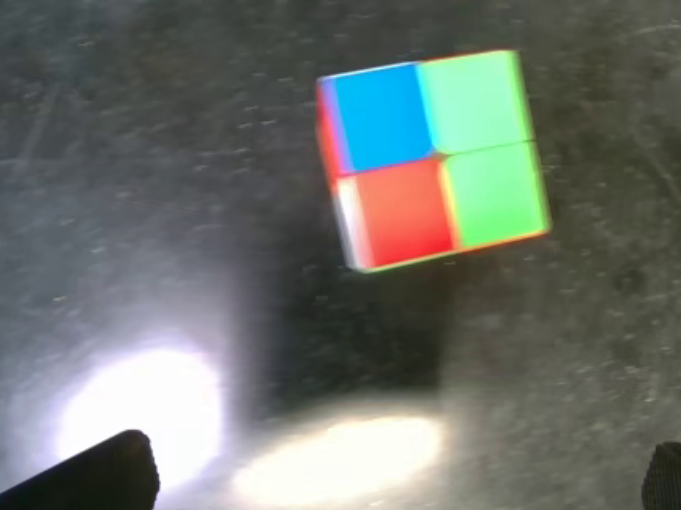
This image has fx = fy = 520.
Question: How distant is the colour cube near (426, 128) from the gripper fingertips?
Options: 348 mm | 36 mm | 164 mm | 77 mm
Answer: 77 mm

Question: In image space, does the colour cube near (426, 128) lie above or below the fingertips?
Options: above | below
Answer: above

